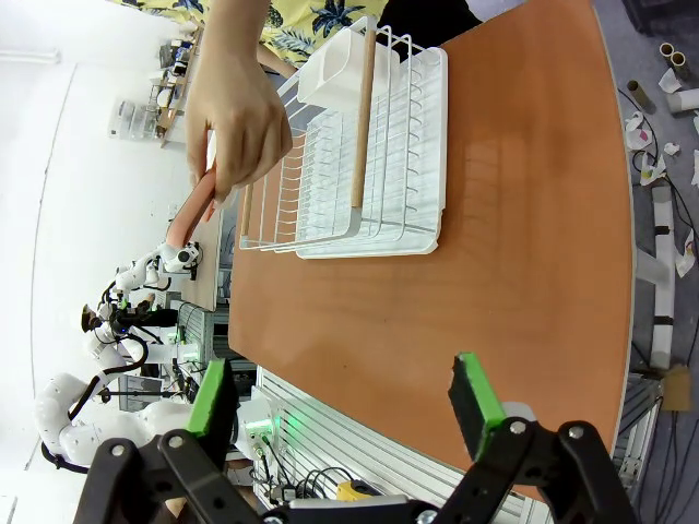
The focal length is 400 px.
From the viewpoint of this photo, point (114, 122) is 434.4 cm away.
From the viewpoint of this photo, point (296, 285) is 88.8 cm away.
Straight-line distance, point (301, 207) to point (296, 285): 17.5 cm.
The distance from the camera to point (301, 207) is 88.2 cm.
